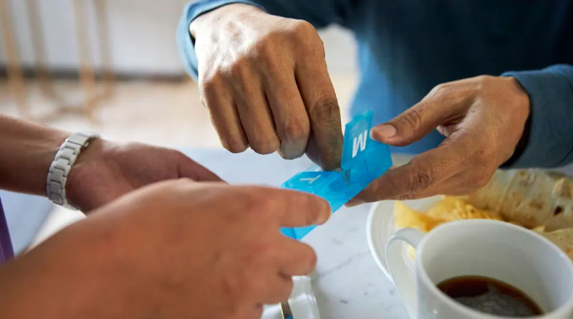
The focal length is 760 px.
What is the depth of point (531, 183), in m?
0.646
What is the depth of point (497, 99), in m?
0.618
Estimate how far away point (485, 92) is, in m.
0.619
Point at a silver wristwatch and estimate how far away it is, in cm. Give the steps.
Location: (66, 165)
Endpoints: (51, 200), (81, 132)
Size in the image = sqrt((81 - 51)**2 + (200 - 132)**2) = 74 px
Physical size ~ 5.8 cm
Distance from the camera = focal length * physical size / size in the image = 760 * 5.8 / 74 = 59.6 cm
